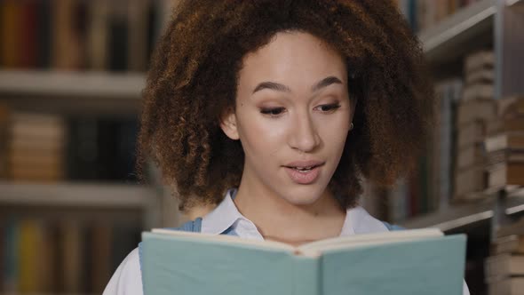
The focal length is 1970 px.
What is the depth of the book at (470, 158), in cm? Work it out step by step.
Endpoints: (456, 161), (484, 151)
Physical size ≈ 4.1 cm
Apparent size = √((484 - 456)² + (161 - 151)²) = 30 px
Distance from the camera = focal length × physical size / apparent size = 1970 × 4.1 / 30 = 269.2 cm
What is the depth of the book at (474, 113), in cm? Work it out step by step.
Endpoints: (457, 113), (494, 108)
Physical size ≈ 5.2 cm
Apparent size = √((494 - 457)² + (113 - 108)²) = 37 px
Distance from the camera = focal length × physical size / apparent size = 1970 × 5.2 / 37 = 276.9 cm
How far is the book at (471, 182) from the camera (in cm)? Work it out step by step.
Endpoints: (463, 169), (463, 198)
Physical size ≈ 4.0 cm
Apparent size = 198 - 169 = 29 px
Distance from the camera = focal length × physical size / apparent size = 1970 × 4.0 / 29 = 271.7 cm
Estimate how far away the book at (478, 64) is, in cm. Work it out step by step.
Endpoints: (463, 64), (494, 58)
Physical size ≈ 4.2 cm
Apparent size = √((494 - 463)² + (64 - 58)²) = 32 px
Distance from the camera = focal length × physical size / apparent size = 1970 × 4.2 / 32 = 258.6 cm
